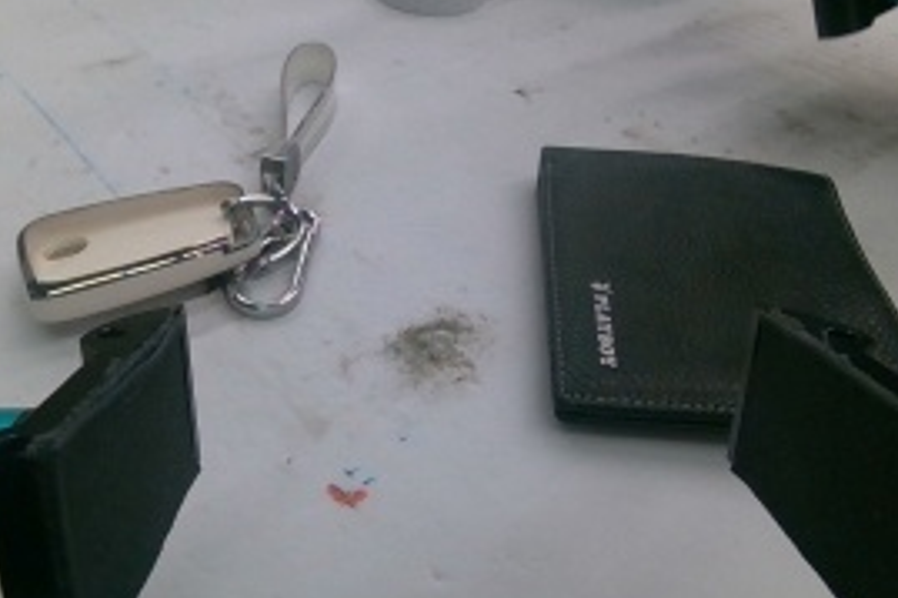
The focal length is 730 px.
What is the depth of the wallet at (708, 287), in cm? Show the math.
Real size ≈ 10.0 cm
Edges: (549, 287), (882, 287)
Size in the image = 882 − 549 = 333 px
Distance from the camera = focal length × real size / size in the image = 730 × 10.0 / 333 = 21.9 cm
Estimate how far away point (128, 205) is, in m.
0.220
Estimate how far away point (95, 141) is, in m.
0.269
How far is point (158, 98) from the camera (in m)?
0.293
